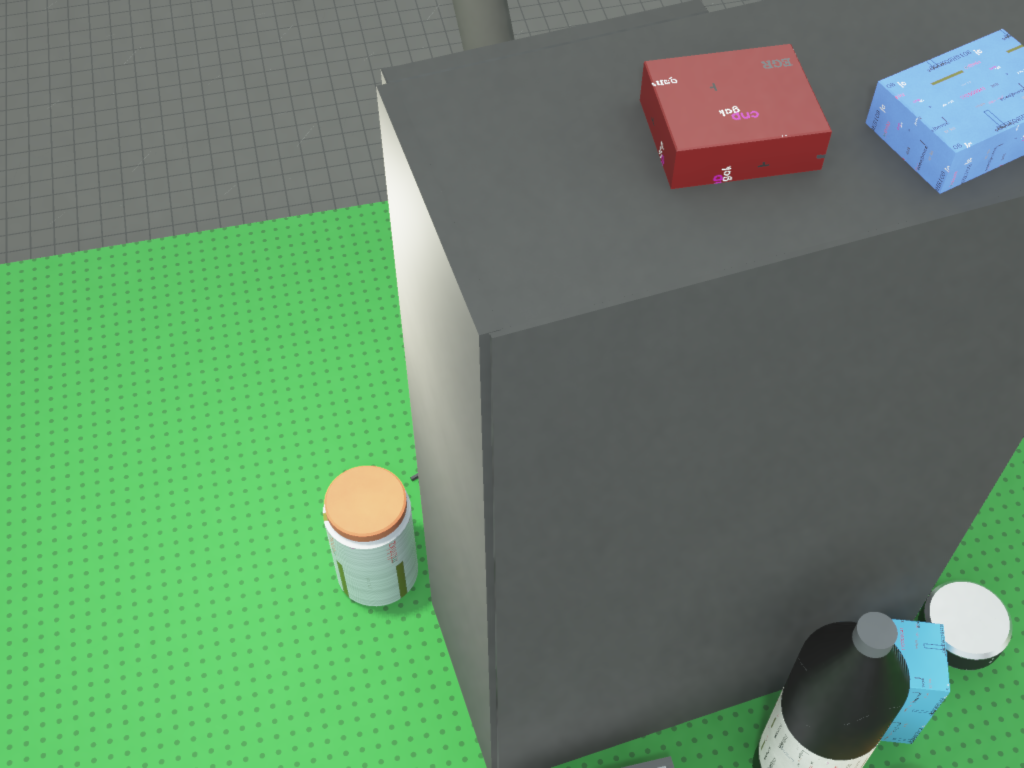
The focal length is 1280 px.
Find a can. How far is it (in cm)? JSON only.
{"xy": [969, 623], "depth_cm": 124.9}
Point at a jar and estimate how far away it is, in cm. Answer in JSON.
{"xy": [371, 535], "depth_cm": 117.9}
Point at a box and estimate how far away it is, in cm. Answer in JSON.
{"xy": [956, 111], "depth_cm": 68.6}
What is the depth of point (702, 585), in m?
0.974
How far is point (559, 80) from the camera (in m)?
0.747
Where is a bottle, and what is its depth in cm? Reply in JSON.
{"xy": [837, 697], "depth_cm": 97.9}
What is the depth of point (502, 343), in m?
0.642
